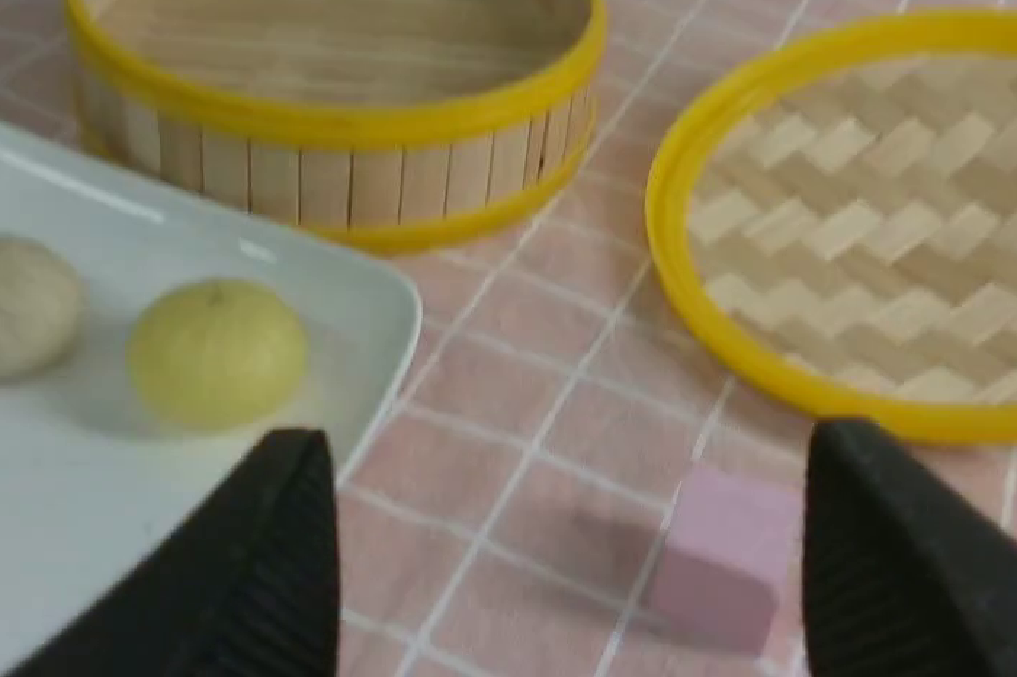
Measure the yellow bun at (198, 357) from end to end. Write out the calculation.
Physical size ≈ 5.4 cm
Edge pixels: (129, 375), (304, 332)
Size in pixels = sqrt((304 - 129)^2 + (375 - 332)^2) = 180 px
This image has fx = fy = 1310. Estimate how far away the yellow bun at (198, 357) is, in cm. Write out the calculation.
Depth = focal length * physical size / size in pixels = 1310 * 5.4 / 180 = 39.3 cm
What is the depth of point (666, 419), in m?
0.446
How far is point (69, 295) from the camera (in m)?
0.428
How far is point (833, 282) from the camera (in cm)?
50.0
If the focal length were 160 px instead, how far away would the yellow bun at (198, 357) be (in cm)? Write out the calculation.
Depth = focal length * physical size / size in pixels = 160 * 5.4 / 180 = 4.8 cm
